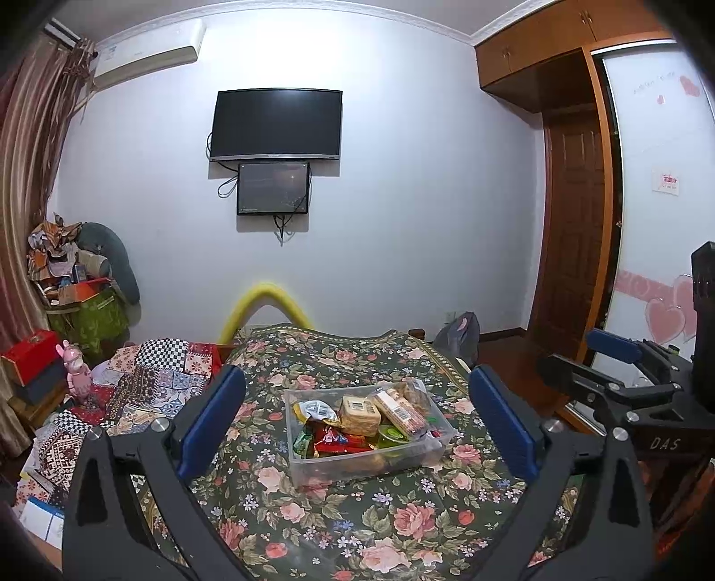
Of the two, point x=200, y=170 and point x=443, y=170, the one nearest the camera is point x=200, y=170.
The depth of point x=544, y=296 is 6.4 feet.
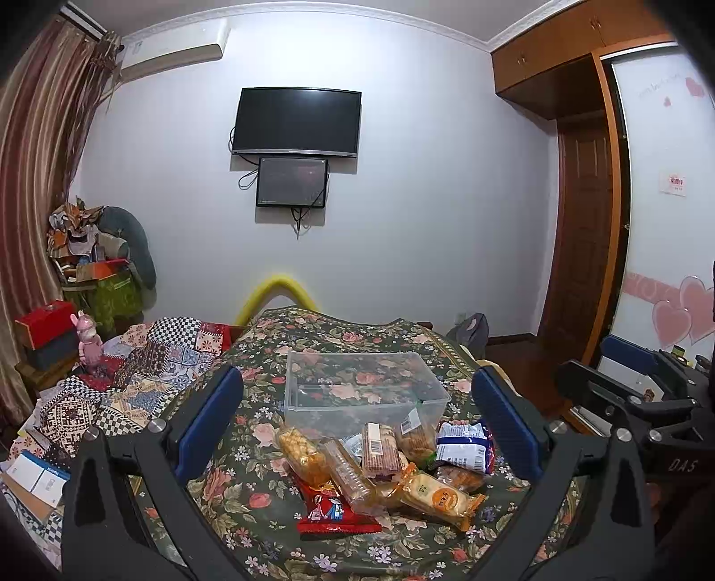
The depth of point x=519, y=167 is 5.7 feet.
